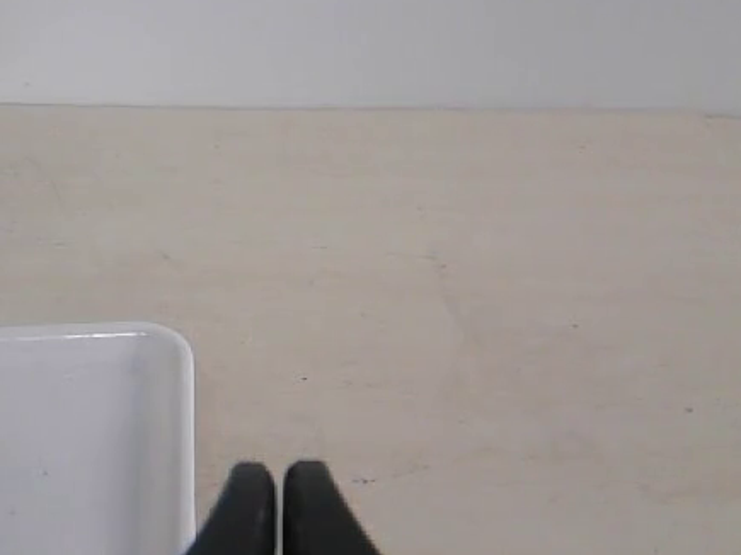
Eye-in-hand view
Input: Looking down the gripper's axis, how far ahead of the tips is the tray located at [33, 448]? Answer in a sentence.
Output: Only counting the approach direction, the tray is forward of the fingertip plane by 0.212 m.
Input: The tray sits on which side of the fingers, left or right? Answer in a sentence.
Output: The side of the gripper that the tray is on is the left.
